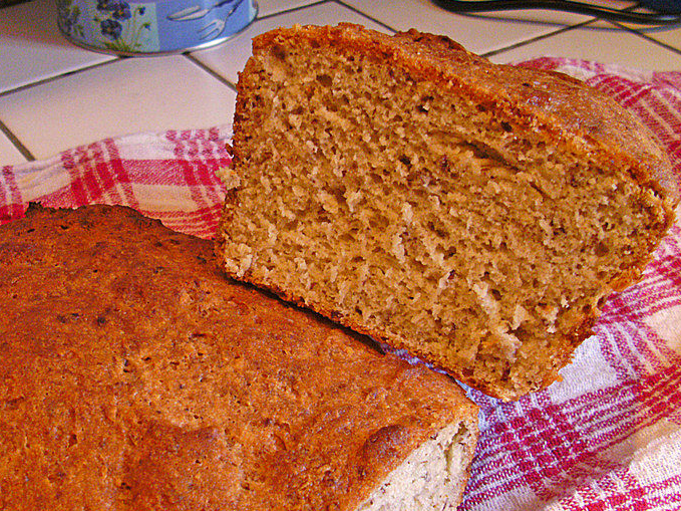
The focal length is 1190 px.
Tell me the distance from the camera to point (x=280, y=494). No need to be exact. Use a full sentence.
Relative to the camera, point (x=280, y=494) sits at a depth of 261 millimetres.
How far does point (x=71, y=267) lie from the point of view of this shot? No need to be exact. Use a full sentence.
Looking through the camera, point (x=71, y=267) is about 308 millimetres away.
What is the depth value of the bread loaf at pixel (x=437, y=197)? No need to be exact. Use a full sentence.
The distance from the camera to the bread loaf at pixel (x=437, y=197) comes out to 288 millimetres.
